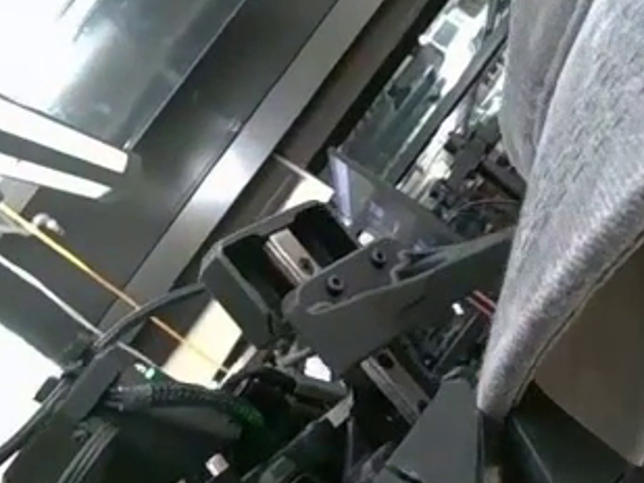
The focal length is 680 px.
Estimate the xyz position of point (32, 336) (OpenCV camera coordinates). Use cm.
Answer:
(-144.0, 48.9, 365.4)

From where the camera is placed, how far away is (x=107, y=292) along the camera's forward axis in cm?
355.3

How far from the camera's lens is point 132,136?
3323 millimetres

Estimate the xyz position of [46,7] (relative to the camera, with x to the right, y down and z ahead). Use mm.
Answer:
(-834, -719, 2313)

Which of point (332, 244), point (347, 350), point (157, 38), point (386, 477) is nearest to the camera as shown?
point (386, 477)

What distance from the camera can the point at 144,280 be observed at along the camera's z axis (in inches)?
139.81

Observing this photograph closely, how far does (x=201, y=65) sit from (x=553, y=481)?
142.00 inches

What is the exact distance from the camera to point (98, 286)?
3.558m

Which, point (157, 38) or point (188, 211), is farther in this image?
point (188, 211)

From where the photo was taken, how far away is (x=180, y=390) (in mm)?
272

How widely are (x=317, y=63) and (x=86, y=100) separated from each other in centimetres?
113.9

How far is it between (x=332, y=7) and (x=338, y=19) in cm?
6.7

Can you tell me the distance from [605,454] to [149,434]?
21.5 centimetres

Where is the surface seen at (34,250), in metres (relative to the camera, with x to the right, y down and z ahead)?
(-1.382, 0.057, 3.572)

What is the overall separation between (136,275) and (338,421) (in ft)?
11.342

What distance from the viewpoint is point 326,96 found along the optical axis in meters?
3.543

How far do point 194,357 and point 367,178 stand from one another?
277.0 cm

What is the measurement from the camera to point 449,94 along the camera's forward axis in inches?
140.04

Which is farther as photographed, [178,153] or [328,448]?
[178,153]

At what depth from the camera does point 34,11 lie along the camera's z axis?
2.268 metres

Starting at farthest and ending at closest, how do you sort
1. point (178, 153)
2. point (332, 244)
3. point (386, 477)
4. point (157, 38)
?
point (178, 153) > point (157, 38) > point (332, 244) > point (386, 477)

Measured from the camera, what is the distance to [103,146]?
2.303 m
